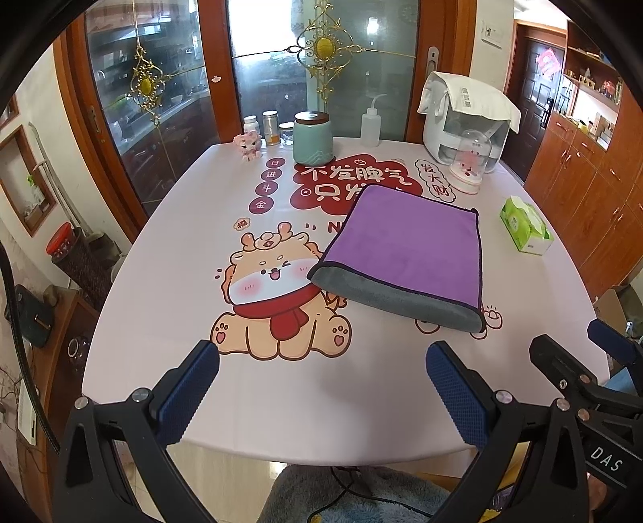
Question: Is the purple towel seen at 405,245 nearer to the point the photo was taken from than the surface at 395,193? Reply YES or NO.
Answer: YES

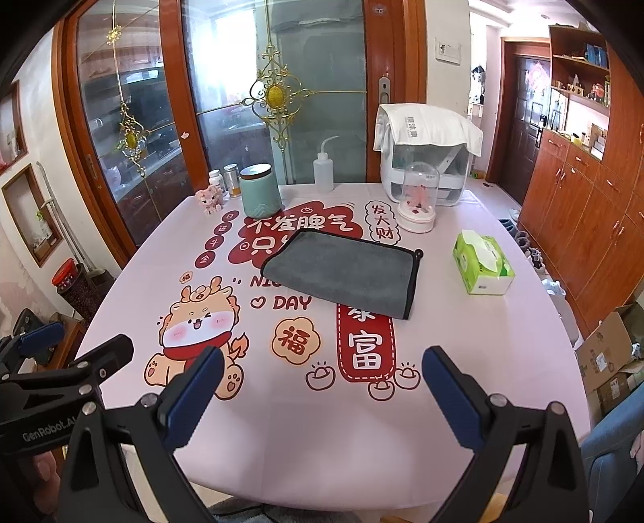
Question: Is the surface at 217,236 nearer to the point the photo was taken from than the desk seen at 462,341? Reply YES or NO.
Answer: NO

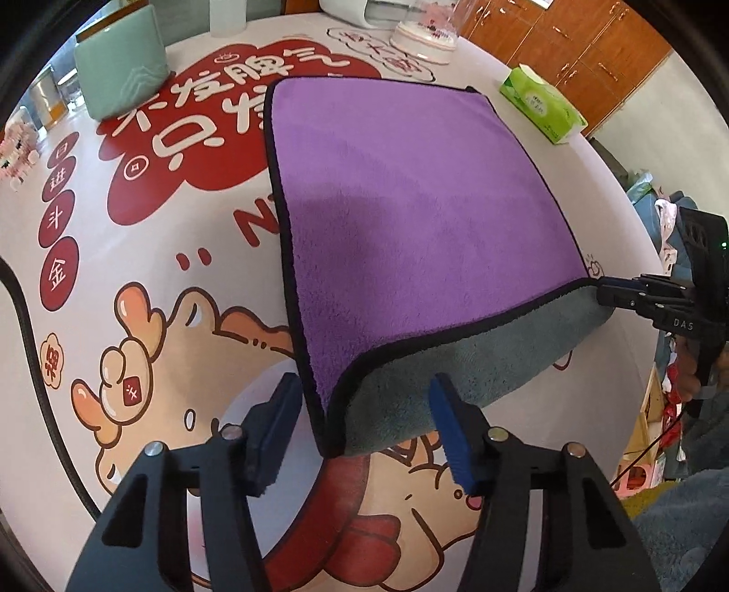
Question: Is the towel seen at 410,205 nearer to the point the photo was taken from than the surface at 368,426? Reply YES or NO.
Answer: NO

